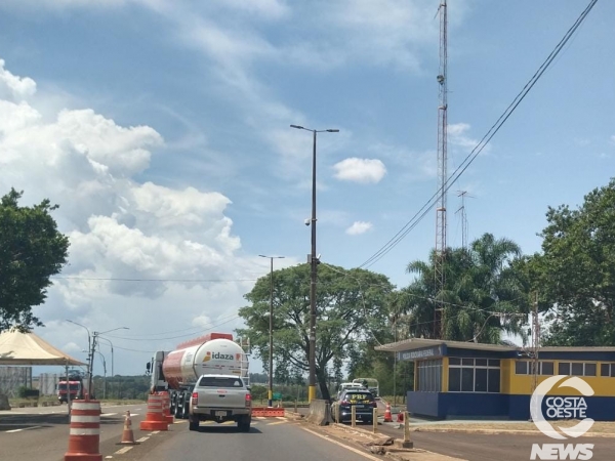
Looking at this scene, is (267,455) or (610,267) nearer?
(267,455)

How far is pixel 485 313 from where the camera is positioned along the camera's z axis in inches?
2100

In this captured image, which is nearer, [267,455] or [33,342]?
[267,455]

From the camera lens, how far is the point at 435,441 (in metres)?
24.1

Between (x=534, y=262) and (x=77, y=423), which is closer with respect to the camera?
(x=77, y=423)

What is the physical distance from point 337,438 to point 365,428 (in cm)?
619

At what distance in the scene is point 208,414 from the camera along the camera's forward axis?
25440 millimetres

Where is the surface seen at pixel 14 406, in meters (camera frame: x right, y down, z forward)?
(-19.68, 11.83, 54.84)

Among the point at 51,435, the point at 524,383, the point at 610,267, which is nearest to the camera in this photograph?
the point at 51,435

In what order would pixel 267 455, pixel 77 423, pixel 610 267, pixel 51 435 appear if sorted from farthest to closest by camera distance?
pixel 610 267 → pixel 51 435 → pixel 267 455 → pixel 77 423

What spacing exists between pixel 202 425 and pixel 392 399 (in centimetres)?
4727

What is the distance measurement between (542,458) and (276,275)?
56.9 metres

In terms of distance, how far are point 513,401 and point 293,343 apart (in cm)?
3089

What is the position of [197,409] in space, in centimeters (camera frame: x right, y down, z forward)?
(-341, 553, 2534)

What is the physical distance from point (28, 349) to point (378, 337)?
35191 millimetres

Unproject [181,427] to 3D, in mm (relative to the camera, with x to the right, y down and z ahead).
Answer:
(-4323, 6795, 28196)

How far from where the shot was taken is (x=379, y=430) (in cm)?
2867

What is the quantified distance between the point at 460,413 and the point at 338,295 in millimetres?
32093

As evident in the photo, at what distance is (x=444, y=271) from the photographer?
55.0 metres

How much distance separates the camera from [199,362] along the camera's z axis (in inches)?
1392

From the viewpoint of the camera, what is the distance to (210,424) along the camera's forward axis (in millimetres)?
30446

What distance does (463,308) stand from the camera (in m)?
53.2

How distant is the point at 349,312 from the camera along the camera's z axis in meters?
70.5
